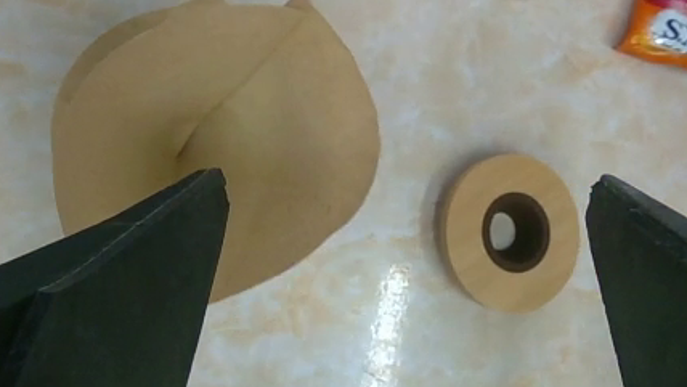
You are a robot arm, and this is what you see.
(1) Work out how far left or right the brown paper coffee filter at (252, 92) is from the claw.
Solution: Left 5.8 centimetres.
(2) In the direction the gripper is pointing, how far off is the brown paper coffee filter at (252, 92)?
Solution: ~7.9 centimetres.
